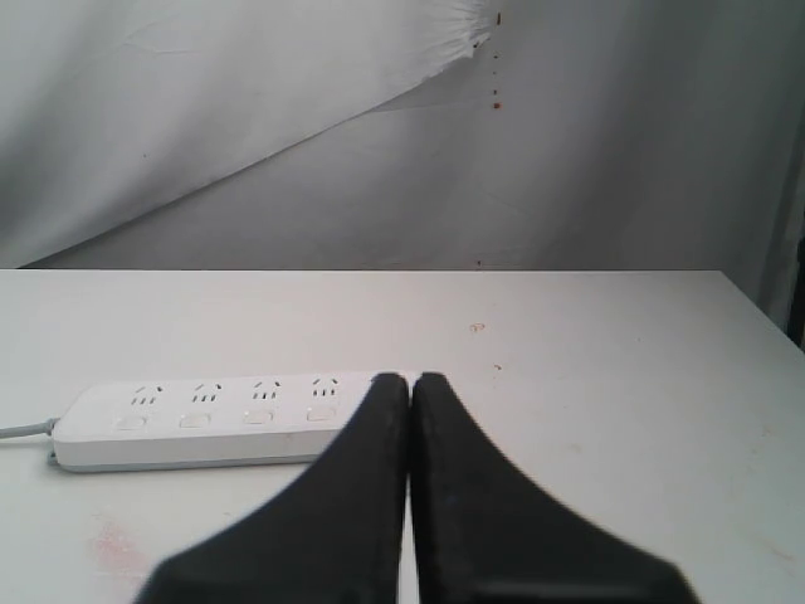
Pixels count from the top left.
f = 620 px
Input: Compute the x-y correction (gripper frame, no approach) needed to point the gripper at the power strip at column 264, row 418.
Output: Left: 8.8 centimeters and down: 15.6 centimeters.
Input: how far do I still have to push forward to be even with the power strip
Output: 25.0 centimeters.
